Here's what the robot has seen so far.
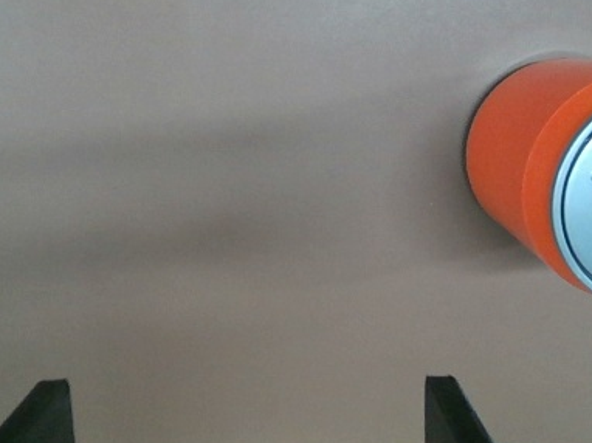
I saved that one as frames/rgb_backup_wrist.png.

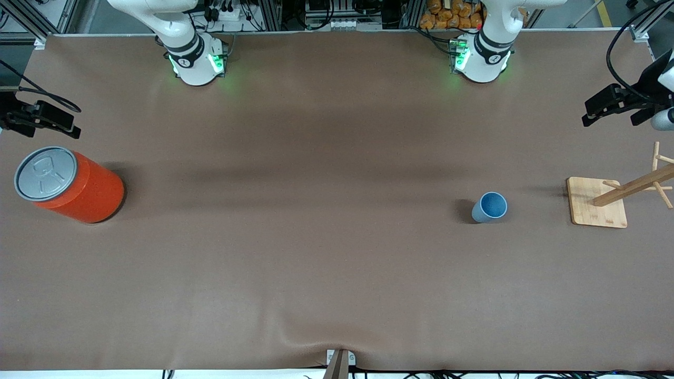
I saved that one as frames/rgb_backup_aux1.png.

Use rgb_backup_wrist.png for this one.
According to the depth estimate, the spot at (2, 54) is 23.1 inches from the camera.
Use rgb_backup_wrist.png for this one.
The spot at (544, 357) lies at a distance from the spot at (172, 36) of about 20.3 inches.
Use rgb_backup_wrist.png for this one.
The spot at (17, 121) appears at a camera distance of 23.8 inches.
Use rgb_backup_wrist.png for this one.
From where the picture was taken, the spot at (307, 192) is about 24.3 inches away.
